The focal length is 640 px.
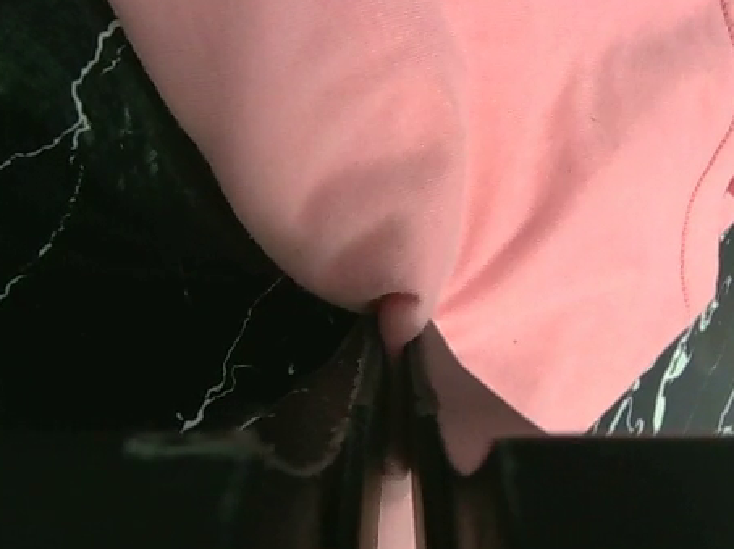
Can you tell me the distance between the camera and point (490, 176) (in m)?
0.153

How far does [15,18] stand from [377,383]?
0.267 feet

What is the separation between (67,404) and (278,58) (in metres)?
0.068

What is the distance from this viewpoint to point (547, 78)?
0.158 metres

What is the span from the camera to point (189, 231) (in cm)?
11.6

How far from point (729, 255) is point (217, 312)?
11.77 inches

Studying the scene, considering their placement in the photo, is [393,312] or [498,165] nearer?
[393,312]

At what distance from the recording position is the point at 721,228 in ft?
0.807

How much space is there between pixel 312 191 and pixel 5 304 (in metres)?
0.052

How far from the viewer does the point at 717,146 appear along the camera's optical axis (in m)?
0.203

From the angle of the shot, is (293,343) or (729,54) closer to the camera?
(293,343)

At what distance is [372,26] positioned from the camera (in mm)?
114

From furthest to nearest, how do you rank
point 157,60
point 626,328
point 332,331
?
point 626,328, point 332,331, point 157,60

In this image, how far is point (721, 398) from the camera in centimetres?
38.0

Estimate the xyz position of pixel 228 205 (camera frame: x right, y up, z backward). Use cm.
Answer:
(-2.6, 1.3, -12.0)

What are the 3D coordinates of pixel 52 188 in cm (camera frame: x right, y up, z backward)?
(-4.9, 1.3, -9.9)

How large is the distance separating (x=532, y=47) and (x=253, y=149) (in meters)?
0.083

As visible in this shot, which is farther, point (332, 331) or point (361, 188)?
point (332, 331)

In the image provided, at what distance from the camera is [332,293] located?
0.127 metres

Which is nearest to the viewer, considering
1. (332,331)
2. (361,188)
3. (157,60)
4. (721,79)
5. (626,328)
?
(157,60)

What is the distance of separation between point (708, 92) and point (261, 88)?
0.151 meters

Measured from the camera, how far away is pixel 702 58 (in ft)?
0.605

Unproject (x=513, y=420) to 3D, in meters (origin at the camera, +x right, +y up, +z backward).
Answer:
(0.020, -0.020, -0.085)
